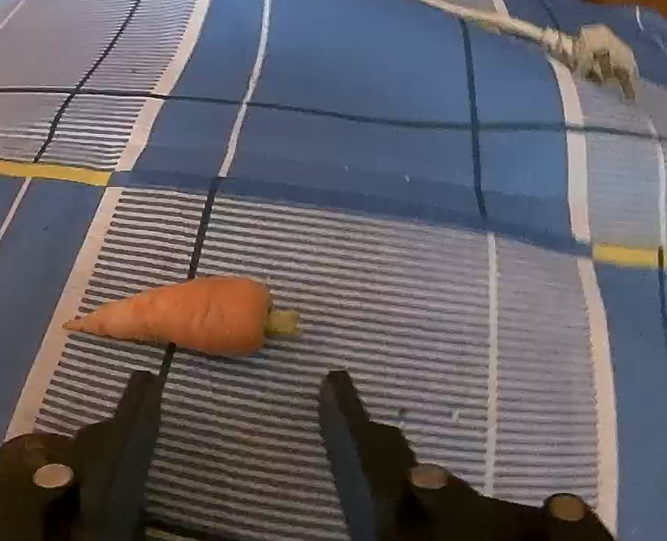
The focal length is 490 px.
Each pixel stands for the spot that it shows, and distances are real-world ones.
The segment joining the point at x=270, y=471 and the point at x=563, y=339 has a length of 3.9 in.
From where the picture was taken, the point at x=270, y=471 is about 4.7 in away.
The distance between the lens and the point at x=620, y=341 is 5.8 in.
The distance from the point at x=174, y=255 to the point at x=156, y=37 is 5.2 in.
The camera's distance to the point at x=156, y=37 is greater than its distance to the point at x=174, y=255 by 2.4 in.
